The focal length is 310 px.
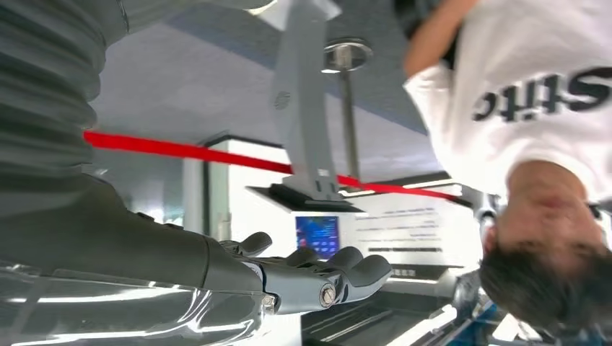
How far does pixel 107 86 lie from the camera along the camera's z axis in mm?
2153

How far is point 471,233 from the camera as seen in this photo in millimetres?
6468

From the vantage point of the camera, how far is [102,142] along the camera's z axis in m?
0.865

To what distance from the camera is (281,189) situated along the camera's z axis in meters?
1.338

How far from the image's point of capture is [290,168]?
1.387m

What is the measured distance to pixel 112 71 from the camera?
6.484 feet
